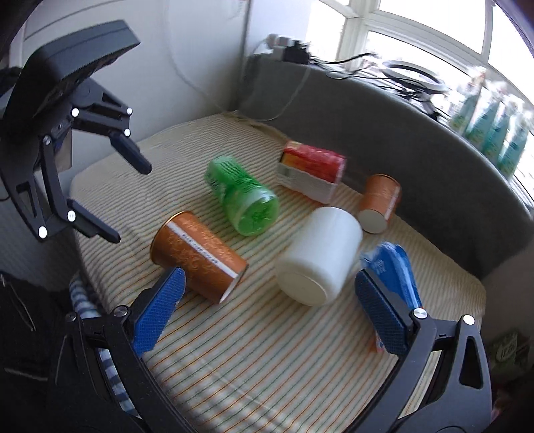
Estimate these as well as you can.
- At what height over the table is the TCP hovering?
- 3.9 inches.
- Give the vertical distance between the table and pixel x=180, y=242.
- 2.4 inches.
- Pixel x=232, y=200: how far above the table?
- 1.8 inches.
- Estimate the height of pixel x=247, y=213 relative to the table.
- 1.8 inches.
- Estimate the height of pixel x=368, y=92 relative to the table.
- 6.9 inches.
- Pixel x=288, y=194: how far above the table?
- 0.0 inches.
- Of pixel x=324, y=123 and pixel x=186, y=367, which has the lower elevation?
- Pixel x=186, y=367.
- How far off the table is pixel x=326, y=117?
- 3.5 inches.
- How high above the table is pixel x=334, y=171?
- 2.7 inches.
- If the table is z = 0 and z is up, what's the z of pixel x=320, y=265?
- 2.6 inches.
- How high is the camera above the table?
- 8.5 inches.
